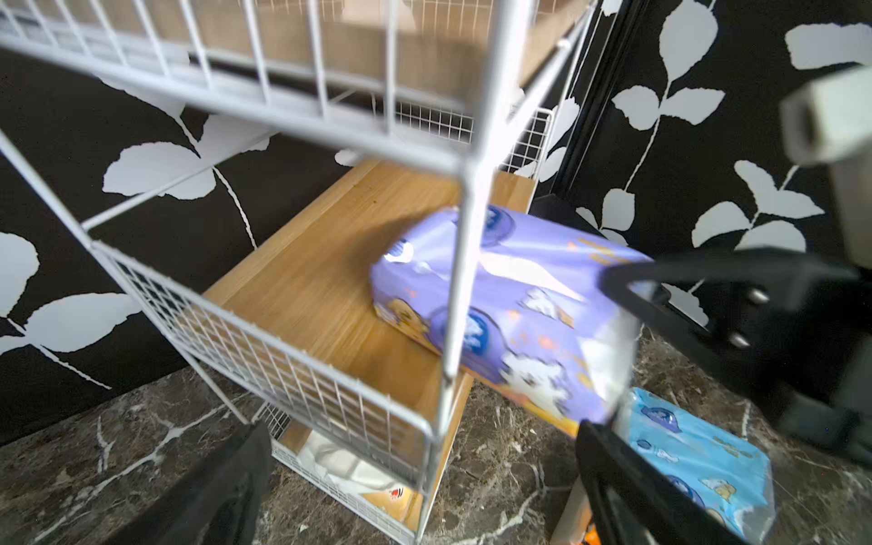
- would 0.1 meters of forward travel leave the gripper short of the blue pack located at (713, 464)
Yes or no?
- yes
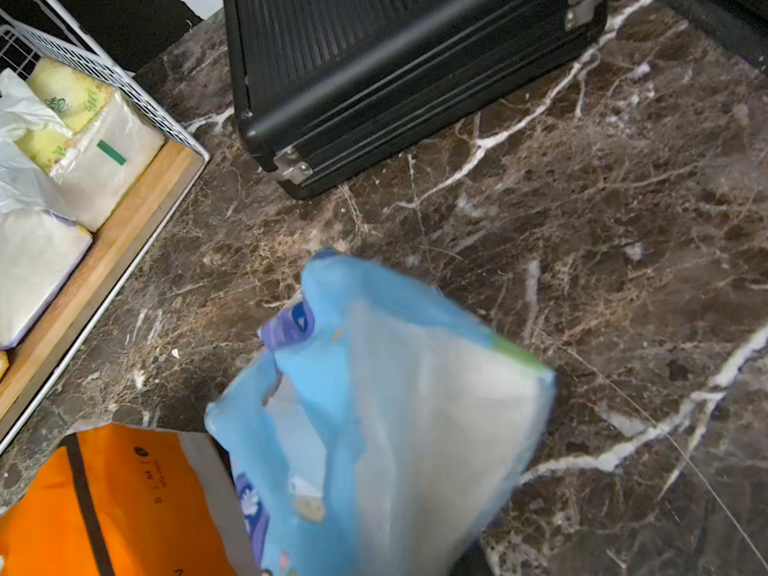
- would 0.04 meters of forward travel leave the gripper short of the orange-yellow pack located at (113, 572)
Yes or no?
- no
